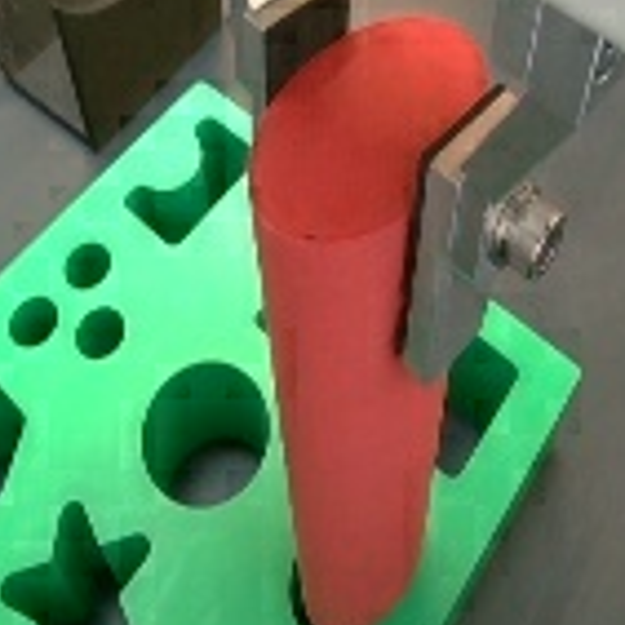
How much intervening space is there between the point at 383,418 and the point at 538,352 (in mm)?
170

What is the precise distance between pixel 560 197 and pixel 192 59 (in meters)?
0.247

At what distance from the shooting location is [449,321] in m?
0.131

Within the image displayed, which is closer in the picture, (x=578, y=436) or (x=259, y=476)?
(x=259, y=476)

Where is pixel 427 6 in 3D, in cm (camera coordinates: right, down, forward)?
(8.0, -15.8, 49.8)

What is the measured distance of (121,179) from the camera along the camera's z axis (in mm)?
354

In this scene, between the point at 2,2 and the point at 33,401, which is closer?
the point at 33,401

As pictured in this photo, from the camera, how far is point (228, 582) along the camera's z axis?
25.5cm

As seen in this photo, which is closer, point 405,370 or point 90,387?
point 405,370

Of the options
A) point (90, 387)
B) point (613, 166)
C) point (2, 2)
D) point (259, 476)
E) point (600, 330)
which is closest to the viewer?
point (259, 476)

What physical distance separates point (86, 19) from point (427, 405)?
31.0 centimetres

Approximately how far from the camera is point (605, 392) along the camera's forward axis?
1.149 feet

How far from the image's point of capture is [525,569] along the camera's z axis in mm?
307

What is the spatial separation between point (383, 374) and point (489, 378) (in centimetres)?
18.4

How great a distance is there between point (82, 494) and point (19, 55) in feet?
0.906

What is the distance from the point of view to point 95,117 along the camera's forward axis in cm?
42.5

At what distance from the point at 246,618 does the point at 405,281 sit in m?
0.152

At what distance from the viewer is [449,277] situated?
0.409 ft

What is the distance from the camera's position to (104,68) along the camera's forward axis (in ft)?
1.369

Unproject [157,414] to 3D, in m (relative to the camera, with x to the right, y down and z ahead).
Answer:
(-0.067, 0.033, 0.300)

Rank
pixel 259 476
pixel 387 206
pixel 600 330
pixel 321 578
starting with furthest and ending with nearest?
pixel 600 330
pixel 259 476
pixel 321 578
pixel 387 206

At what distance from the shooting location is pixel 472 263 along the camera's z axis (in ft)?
0.375

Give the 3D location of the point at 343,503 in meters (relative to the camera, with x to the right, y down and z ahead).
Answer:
(0.008, 0.037, 0.175)
